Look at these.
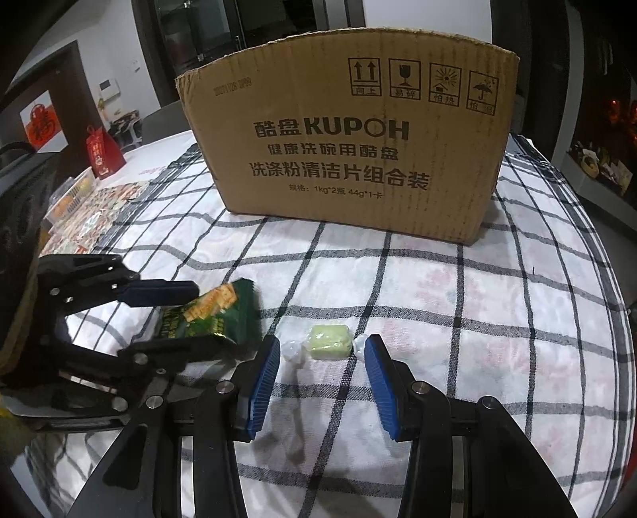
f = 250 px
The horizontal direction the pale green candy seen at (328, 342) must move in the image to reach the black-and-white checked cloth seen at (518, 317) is right.
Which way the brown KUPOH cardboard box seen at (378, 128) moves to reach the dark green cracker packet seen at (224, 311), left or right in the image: left.
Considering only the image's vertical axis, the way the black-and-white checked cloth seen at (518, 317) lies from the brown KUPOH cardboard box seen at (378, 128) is down.
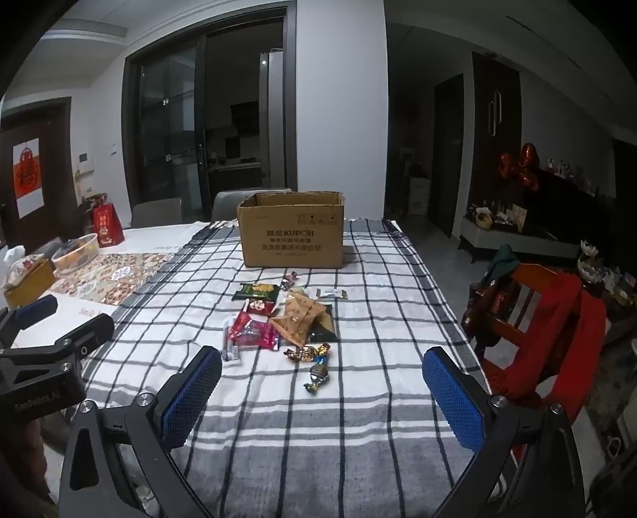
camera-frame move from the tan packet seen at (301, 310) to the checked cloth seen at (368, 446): 3.2 inches to the right, 5.2 inches down and 6.2 inches back
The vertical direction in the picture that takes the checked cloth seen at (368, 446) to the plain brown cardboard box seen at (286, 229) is up.
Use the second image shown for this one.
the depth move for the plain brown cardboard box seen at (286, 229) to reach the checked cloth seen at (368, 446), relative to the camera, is closer
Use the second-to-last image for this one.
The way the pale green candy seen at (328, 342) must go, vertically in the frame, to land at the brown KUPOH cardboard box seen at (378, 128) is up.
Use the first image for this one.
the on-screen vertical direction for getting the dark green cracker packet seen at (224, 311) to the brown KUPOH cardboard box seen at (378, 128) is up
